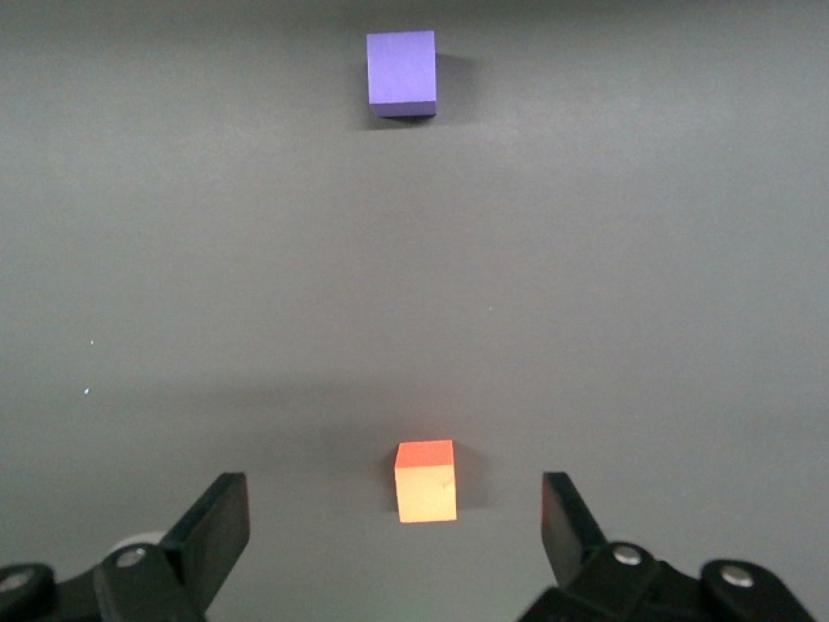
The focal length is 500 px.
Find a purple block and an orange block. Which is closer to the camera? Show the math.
Purple block: at (402, 57), depth: about 44.0 cm
Orange block: at (424, 465), depth: about 51.3 cm
Depths: 44.0 < 51.3
Answer: purple block
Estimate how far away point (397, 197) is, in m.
0.521
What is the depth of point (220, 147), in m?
0.524
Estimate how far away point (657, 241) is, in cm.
51.3
